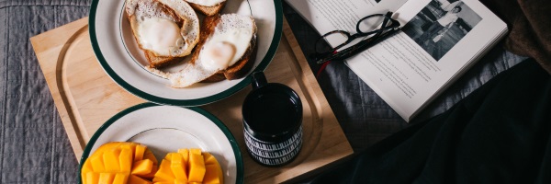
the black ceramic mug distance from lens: 1.2 m
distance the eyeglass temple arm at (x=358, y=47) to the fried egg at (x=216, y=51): 0.2 m
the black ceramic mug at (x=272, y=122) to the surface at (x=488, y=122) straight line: 0.3 m
